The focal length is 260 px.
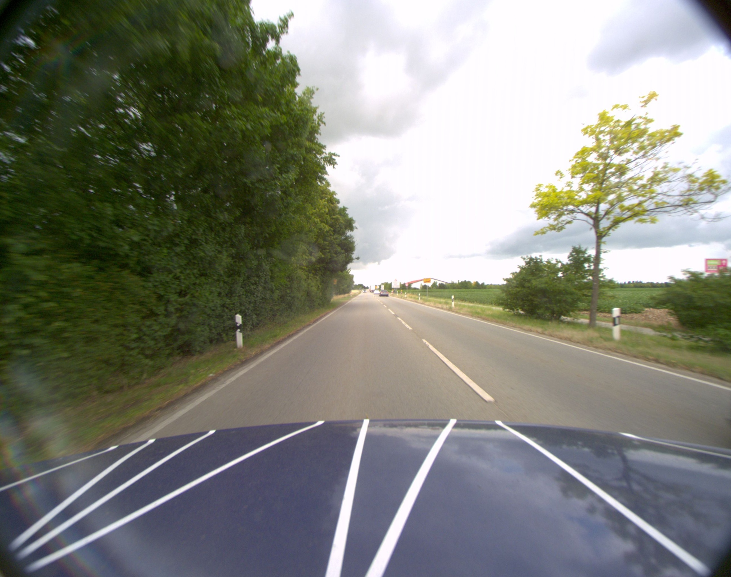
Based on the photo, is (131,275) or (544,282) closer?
(131,275)

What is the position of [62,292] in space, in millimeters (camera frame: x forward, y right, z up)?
(3410, -4045, -15)

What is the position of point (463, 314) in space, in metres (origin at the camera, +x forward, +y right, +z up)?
(15.80, 5.93, -1.41)

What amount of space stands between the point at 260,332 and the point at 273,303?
1.61 m

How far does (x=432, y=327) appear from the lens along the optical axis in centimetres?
1095

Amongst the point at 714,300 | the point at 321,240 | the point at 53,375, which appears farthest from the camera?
the point at 321,240

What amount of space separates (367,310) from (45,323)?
57.7ft

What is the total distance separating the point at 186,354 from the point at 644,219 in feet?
43.2

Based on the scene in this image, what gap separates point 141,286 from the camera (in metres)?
4.75

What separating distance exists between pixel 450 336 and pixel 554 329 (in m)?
4.19

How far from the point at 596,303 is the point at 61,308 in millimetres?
12801

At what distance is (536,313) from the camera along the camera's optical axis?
479 inches

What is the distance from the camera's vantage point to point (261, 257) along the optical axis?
8.47 meters

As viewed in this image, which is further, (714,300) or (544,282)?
(544,282)

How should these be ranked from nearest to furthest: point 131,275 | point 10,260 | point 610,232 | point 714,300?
1. point 10,260
2. point 131,275
3. point 714,300
4. point 610,232

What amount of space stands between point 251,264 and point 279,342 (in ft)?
8.56

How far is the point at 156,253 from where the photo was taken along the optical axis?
5.67m

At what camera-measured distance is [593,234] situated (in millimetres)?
8756

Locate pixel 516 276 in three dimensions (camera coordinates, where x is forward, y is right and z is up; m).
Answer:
(11.21, 6.55, 0.65)

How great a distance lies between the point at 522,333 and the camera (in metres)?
9.44

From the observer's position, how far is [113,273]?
404 centimetres

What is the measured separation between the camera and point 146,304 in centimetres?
468

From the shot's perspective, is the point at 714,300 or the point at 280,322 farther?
the point at 280,322
